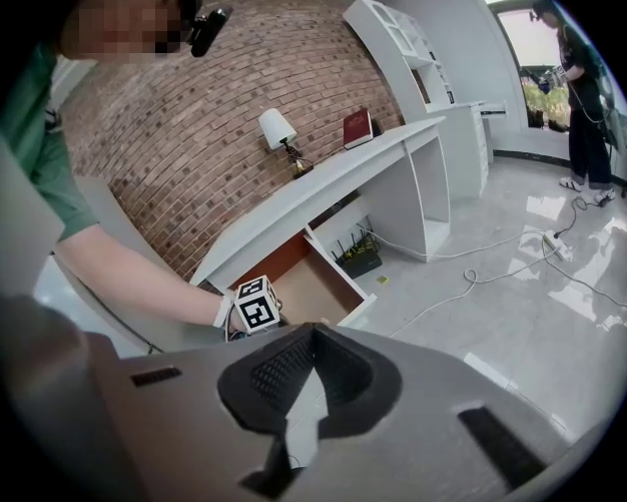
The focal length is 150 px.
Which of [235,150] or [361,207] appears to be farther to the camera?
[361,207]

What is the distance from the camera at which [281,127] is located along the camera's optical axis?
605 millimetres

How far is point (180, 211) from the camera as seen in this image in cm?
67.7

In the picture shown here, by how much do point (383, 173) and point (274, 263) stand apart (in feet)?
2.16

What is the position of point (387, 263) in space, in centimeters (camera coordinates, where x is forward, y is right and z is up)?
(95.7, 49.7, -8.2)

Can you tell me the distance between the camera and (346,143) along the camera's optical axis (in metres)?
0.68

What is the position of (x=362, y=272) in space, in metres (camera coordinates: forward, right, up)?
(0.991, 0.329, -0.143)

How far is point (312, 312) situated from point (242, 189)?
2.467 feet

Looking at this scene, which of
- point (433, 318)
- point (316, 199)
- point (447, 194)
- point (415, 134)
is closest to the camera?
point (316, 199)

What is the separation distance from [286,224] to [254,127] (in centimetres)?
73.3

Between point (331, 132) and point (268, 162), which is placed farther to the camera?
point (331, 132)

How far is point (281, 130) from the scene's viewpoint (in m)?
0.61

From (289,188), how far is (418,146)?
58.0cm

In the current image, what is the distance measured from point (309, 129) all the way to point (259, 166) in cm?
40.0

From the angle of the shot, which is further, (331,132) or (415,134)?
(331,132)

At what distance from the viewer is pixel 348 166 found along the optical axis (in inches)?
14.50

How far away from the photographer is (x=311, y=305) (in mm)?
451

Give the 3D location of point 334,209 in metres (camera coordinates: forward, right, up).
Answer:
(0.947, 0.132, 0.265)

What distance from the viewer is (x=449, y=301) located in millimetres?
576

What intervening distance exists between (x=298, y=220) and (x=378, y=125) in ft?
2.39

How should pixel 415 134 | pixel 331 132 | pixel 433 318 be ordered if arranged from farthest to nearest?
pixel 331 132, pixel 433 318, pixel 415 134

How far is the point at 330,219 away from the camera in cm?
90.6

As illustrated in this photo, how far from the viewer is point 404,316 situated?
66.3 cm
